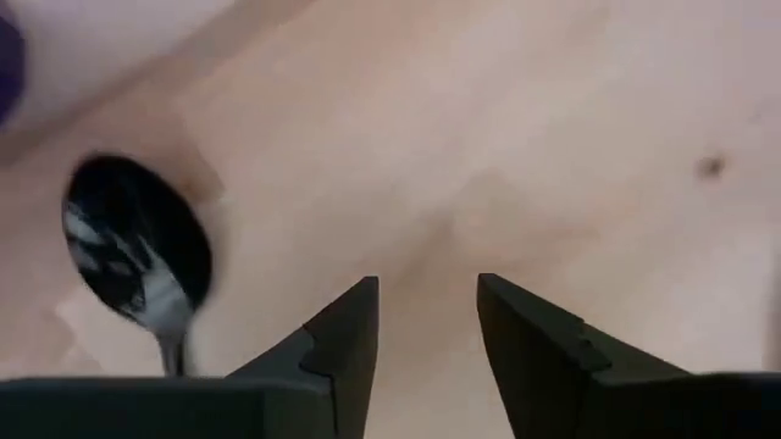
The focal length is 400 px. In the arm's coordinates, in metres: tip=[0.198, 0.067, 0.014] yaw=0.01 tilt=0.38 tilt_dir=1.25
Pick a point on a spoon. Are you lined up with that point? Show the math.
Spoon: at (139, 249)
Where the gripper would land: (411, 277)
Offset right in the picture ≈ -0.083 m
Offset up in the picture ≈ 0.011 m
Picture right, in the arm's axes = (cos(yaw), sin(yaw)) = (cos(0.01), sin(0.01)) = (1.000, 0.010)
Picture up, in the arm's axes = (-sin(yaw), cos(yaw)) = (-0.010, 1.000)
Move = offset right * picture right + offset up * picture up = -0.083 * (1.000, 0.010) + 0.011 * (-0.010, 1.000) = (-0.083, 0.010) m
Target = tip + move = (0.198, 0.067) + (-0.083, 0.010) = (0.115, 0.077) m
Length of the move = sqrt((-0.083)^2 + 0.010^2) = 0.084 m
Lined up (within 0.02 m)? 0.084 >= 0.02, so no
